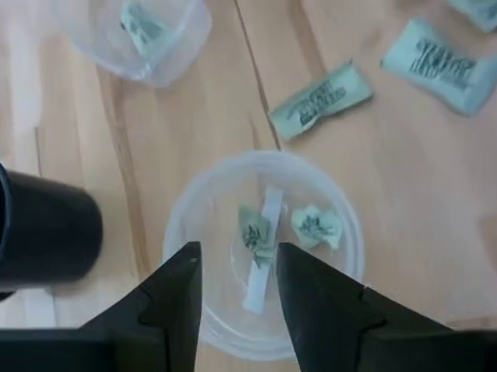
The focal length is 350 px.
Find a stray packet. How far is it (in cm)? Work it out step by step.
Location: (457, 76)
Edge pixels: (401, 35), (493, 89)
Apparent size = √((493 - 401)² + (89 - 35)²) = 107 px
True size ≈ 5.8 cm
Distance from the camera = focal length × true size / apparent size = 350 × 5.8 / 107 = 19.0 cm
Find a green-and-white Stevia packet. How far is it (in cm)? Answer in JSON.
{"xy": [144, 27], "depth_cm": 29.6}
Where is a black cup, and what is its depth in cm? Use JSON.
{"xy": [13, 227], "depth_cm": 21.5}
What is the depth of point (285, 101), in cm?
23.9
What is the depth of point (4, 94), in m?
0.39
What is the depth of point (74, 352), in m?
0.04
